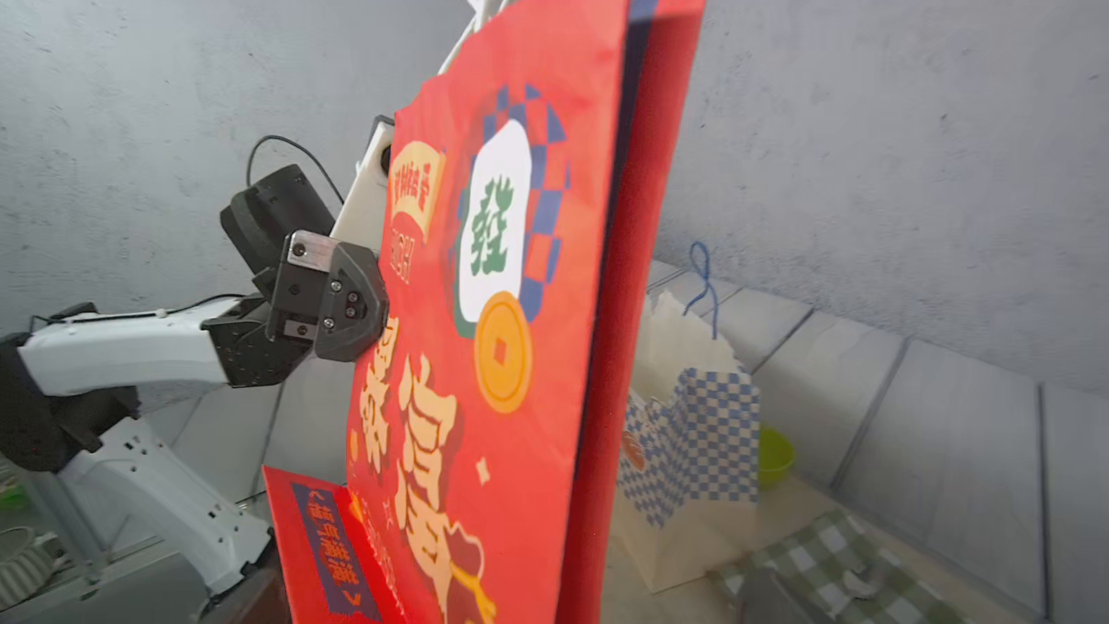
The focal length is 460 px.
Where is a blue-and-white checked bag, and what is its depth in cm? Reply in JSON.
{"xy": [698, 438], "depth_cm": 55.0}
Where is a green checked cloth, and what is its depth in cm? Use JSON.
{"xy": [905, 616], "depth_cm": 49.4}
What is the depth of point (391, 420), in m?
0.195
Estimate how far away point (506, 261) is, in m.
0.103
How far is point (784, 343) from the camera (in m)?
0.727
